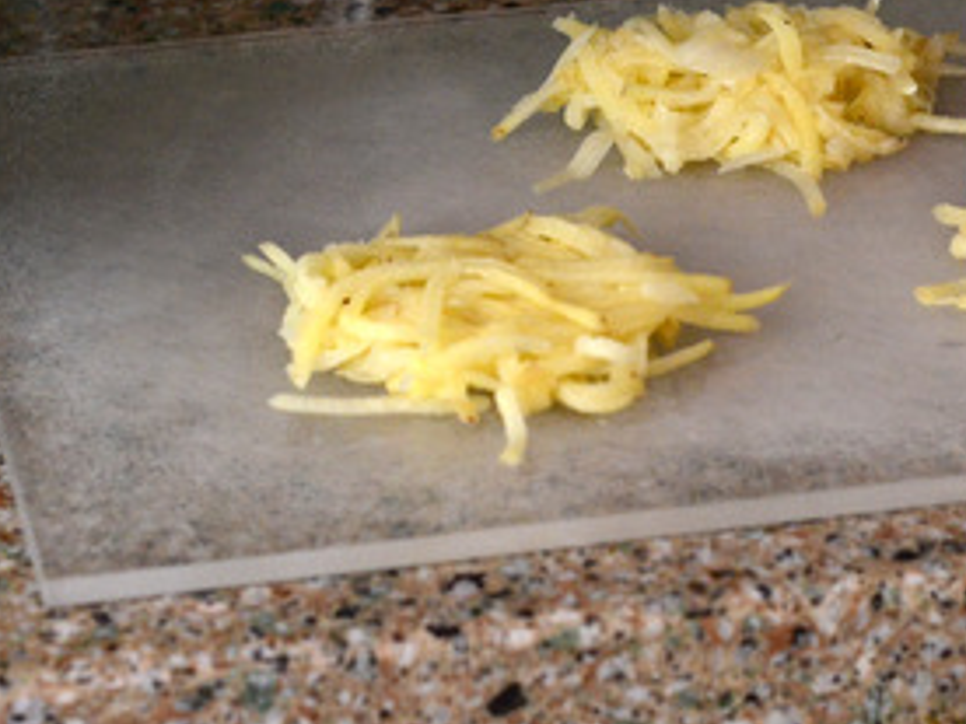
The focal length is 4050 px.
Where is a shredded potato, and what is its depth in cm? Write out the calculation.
Location: (495, 320)
Edge pixels: (285, 327), (775, 299)
Apparent size = sqrt((775 - 285)^2 + (327 - 299)^2) = 491 px
Physical size: about 9.0 cm
Distance = focal length * physical size / apparent size = 4050 * 9.0 / 491 = 74.2 cm
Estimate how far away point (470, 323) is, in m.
0.742
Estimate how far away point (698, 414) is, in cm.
73.7
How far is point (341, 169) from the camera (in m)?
0.821
